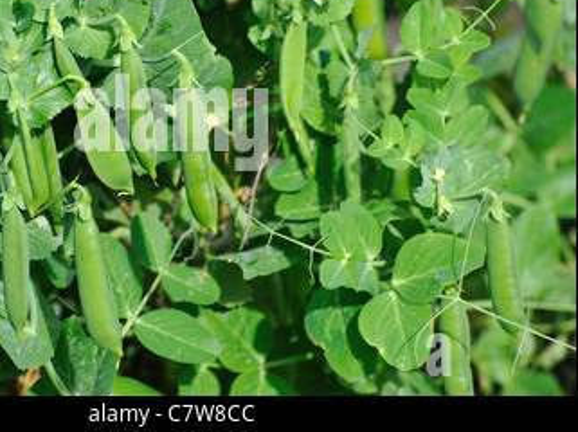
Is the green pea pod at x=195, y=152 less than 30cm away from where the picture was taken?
No
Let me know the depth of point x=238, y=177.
Approximately 79cm
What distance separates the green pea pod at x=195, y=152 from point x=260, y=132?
Approximately 12cm
